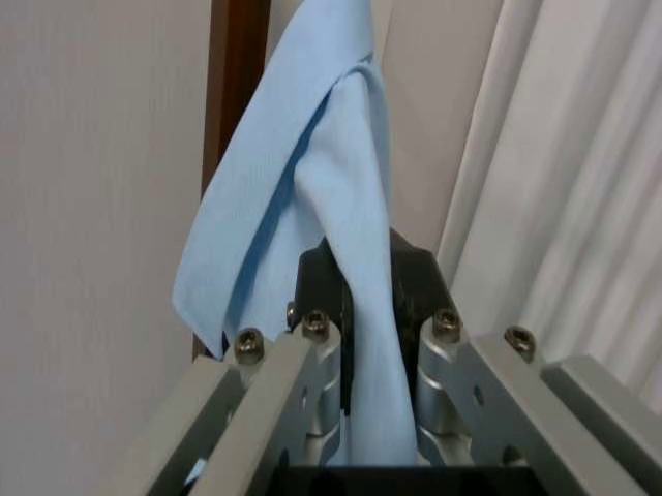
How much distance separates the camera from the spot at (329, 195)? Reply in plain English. Approximately 13.1cm.
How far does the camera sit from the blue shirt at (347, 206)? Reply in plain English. Maybe 12.6cm.
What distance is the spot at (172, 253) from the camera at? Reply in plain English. Depth: 36.6cm.
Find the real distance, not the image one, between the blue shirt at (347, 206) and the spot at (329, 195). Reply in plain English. I get 0.9cm.
